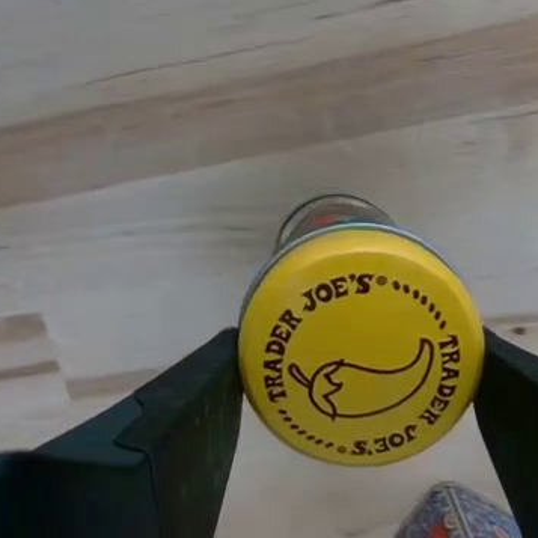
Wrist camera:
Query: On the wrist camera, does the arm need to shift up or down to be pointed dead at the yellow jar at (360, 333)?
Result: Up.
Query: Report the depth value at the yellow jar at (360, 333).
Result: ~3.6 in.
